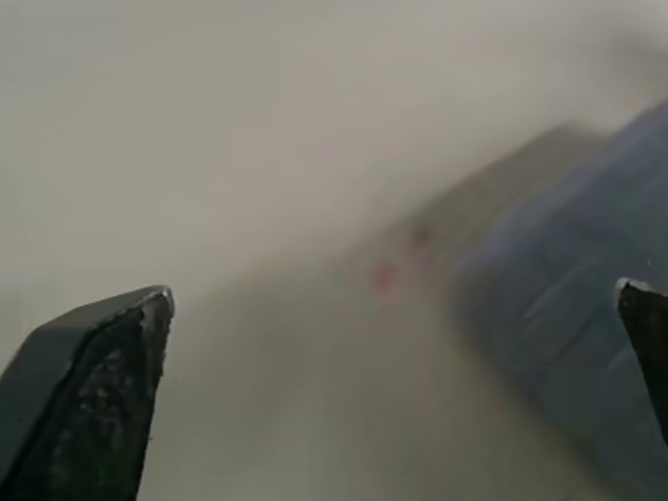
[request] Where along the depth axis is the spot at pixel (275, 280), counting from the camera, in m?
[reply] roughly 0.183 metres
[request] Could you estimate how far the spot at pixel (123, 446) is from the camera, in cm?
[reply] roughly 7.8 centimetres
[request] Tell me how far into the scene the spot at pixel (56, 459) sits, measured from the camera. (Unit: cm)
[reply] roughly 6.2 centimetres
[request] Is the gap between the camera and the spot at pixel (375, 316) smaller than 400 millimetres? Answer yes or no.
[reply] yes
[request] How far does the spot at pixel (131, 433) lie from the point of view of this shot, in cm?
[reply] roughly 8.1 centimetres
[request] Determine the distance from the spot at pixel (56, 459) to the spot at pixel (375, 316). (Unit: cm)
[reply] roughly 13.5 centimetres
